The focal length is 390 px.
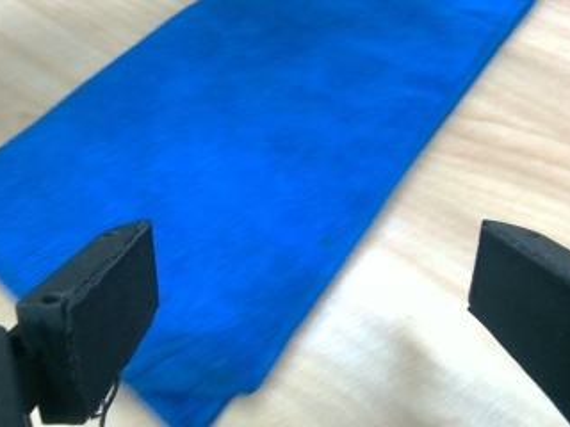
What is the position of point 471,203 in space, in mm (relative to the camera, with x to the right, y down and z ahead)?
(75, -4, 156)

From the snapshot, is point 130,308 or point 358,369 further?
point 358,369

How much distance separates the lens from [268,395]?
127 mm

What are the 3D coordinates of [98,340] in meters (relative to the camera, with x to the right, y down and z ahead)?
(-0.033, 0.023, 0.069)

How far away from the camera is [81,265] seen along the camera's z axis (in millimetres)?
72

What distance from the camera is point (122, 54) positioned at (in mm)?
207

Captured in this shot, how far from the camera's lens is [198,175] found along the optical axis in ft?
0.548

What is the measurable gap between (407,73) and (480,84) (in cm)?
3.5

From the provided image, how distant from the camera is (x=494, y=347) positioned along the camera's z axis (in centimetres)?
13.0

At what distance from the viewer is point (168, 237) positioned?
15.4 centimetres

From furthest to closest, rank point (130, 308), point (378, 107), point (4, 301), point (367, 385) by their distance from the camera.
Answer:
1. point (378, 107)
2. point (4, 301)
3. point (367, 385)
4. point (130, 308)

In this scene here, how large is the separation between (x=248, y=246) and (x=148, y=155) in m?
0.065

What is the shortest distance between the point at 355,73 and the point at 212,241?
10.8 cm

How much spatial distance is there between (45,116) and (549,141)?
23.4 cm

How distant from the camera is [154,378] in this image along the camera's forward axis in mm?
131

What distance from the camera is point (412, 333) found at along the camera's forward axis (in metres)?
0.134

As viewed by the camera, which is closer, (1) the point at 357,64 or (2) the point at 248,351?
(2) the point at 248,351

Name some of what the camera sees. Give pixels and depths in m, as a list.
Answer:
- cloth (260, 161): 0.169 m
